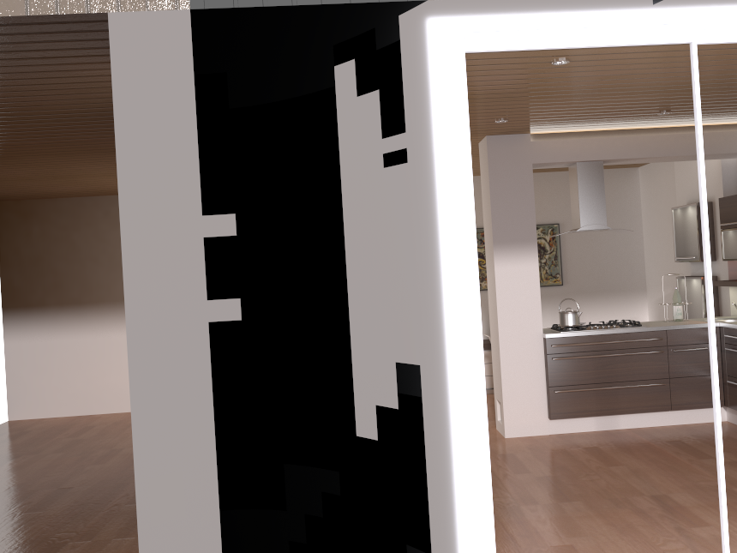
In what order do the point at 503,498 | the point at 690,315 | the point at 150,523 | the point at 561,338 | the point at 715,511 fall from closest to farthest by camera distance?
the point at 150,523
the point at 715,511
the point at 503,498
the point at 561,338
the point at 690,315

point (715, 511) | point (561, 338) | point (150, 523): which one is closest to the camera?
point (150, 523)

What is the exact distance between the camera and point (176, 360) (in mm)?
3237

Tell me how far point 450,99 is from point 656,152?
4183mm

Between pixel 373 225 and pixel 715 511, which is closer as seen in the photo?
pixel 373 225

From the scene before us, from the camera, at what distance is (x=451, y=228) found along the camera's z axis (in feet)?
10.7

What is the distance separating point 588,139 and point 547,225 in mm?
3005

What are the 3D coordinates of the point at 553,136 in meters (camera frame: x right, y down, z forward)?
(1.67, -1.26, 6.78)

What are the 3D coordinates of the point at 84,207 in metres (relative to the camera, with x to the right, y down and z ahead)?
(-3.52, -0.85, 9.55)

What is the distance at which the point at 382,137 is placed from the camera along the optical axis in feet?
10.7

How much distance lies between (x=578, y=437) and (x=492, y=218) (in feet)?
6.76

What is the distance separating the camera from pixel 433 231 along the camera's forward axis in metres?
3.27

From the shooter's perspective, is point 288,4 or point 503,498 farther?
point 503,498

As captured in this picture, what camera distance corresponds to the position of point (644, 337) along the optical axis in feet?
22.0

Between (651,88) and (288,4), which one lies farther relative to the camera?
(651,88)

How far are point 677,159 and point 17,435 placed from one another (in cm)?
744

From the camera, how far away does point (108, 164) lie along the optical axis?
7.16 meters

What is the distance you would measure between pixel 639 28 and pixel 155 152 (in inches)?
85.7

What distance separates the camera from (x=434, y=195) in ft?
10.7

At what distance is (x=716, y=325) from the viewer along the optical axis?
6.72m

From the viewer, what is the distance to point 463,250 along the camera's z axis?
3290mm

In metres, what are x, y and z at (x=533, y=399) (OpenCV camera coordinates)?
(1.47, 1.09, 6.75)

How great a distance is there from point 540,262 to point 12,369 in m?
6.72
